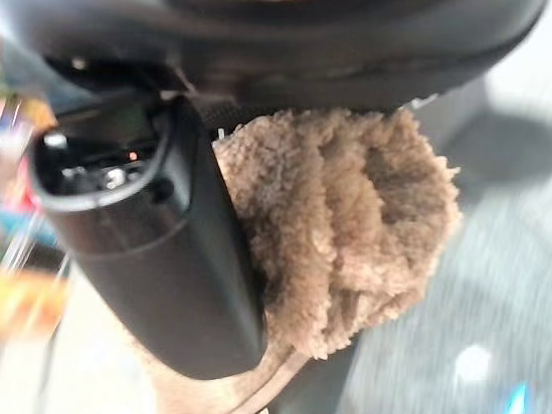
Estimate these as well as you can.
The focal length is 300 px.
What is the depth value of point (221, 303) in cm? Answer: About 6.8 cm
How far is it from point (299, 318) over to point (264, 362) in cm? Answer: About 3.2 cm
What's the range from the camera to point (310, 239) in cm? Answer: About 7.0 cm
Compute the depth of point (219, 216) in camera coordinates. Answer in cm. Answer: About 6.4 cm
Need the farther of point (282, 279) and point (264, 362) from the camera. Answer: Point (264, 362)
How far does the camera sit from point (240, 392) in cm? Answer: About 10.4 cm
